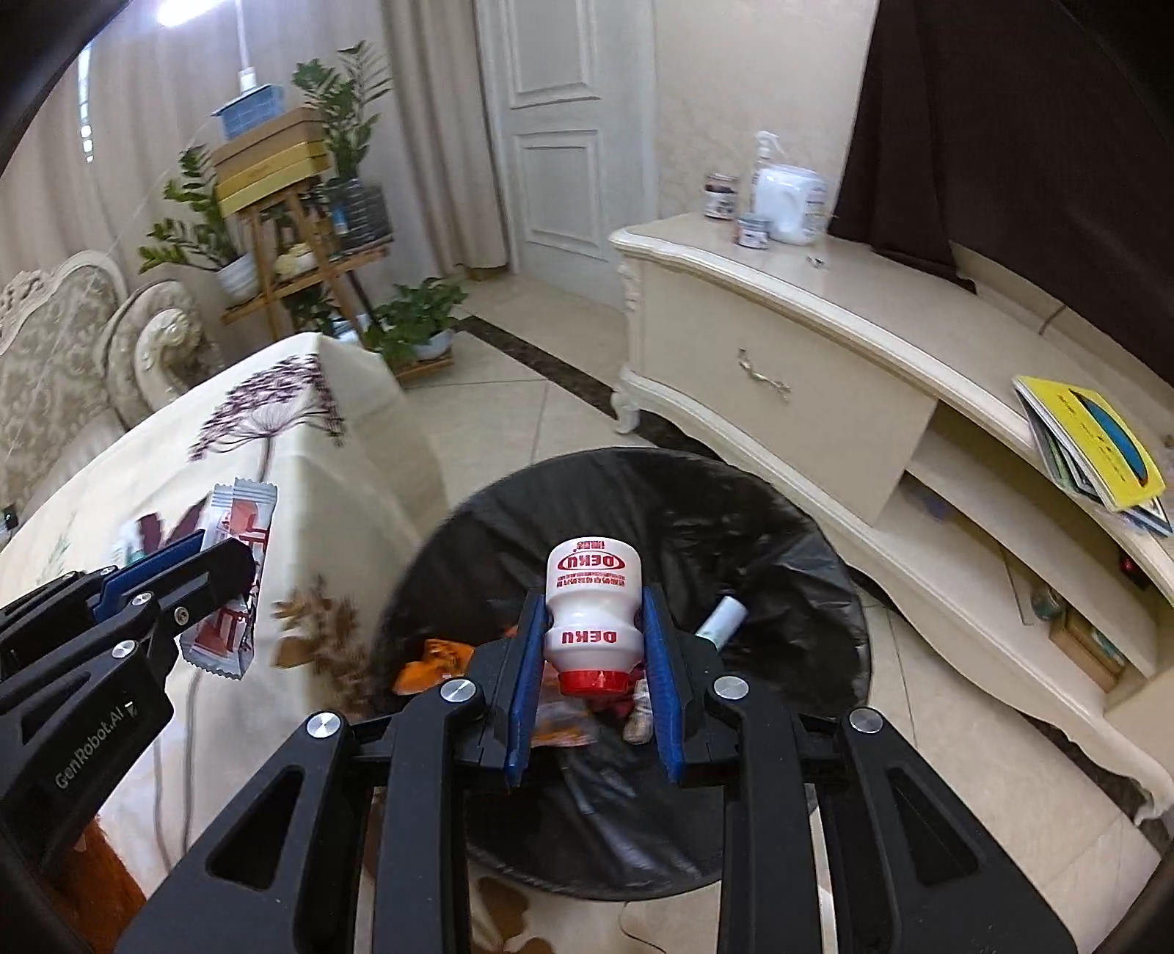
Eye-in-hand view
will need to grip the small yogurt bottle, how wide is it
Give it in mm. 21
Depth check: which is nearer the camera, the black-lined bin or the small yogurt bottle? small yogurt bottle
